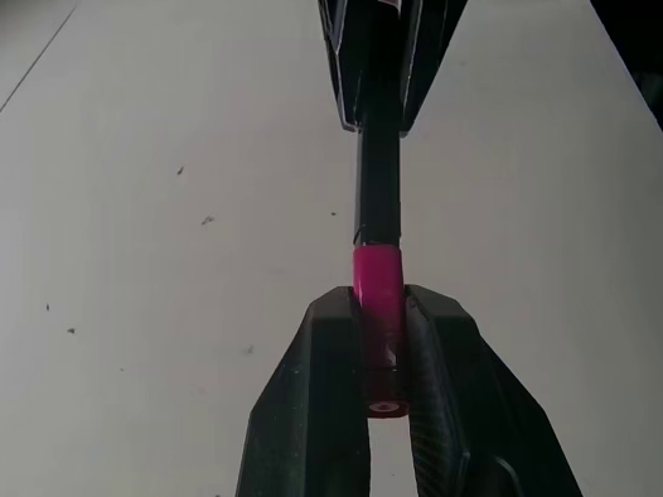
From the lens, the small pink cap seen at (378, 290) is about 9 cm away.
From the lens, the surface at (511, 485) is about 6 cm away.
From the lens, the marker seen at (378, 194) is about 10 cm away.
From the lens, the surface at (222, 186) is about 23 cm away.
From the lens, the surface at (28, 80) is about 32 cm away.
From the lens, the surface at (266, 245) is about 21 cm away.
